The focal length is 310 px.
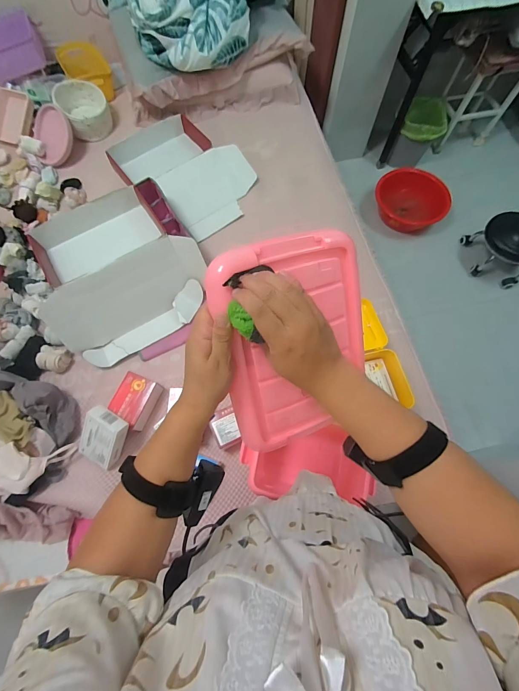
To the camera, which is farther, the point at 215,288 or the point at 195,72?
the point at 195,72

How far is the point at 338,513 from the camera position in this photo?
1.438ft

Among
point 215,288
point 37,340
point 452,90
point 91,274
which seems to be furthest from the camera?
point 452,90

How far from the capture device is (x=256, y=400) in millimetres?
372

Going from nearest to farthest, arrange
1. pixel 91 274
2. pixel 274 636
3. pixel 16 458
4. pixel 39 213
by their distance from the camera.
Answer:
1. pixel 274 636
2. pixel 16 458
3. pixel 91 274
4. pixel 39 213

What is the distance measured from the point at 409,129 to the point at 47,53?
1821mm

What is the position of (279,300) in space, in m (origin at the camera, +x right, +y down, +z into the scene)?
(0.019, -0.044, 0.296)

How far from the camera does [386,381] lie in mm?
864

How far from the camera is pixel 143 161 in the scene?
123.1 cm

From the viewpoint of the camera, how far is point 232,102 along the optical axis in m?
1.368

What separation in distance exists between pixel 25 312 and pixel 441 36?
6.729ft

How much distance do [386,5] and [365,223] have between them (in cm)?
89.7

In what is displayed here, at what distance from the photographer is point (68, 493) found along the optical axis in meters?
0.786

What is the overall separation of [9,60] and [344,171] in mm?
1732

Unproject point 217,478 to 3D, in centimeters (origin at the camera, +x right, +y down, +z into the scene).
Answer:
(-5.1, 16.1, 38.1)

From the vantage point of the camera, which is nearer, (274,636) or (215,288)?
(274,636)

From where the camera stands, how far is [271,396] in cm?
38.8

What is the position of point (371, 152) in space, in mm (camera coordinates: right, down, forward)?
(738, -1273, 2041)

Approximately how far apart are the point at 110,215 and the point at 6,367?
562 millimetres

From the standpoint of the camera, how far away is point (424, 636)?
0.223m

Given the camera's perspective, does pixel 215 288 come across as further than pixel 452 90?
No

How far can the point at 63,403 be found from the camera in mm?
869

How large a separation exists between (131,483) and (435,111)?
2.307 metres
